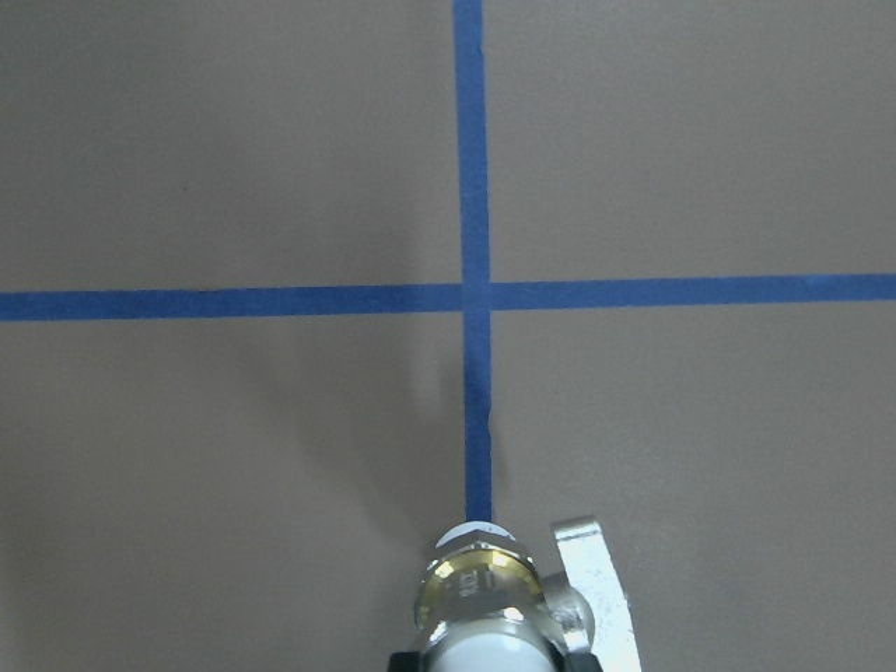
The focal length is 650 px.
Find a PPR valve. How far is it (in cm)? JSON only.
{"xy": [486, 615], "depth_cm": 16.5}
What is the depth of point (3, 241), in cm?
21.3
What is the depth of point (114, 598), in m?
0.232
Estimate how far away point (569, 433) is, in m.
0.234
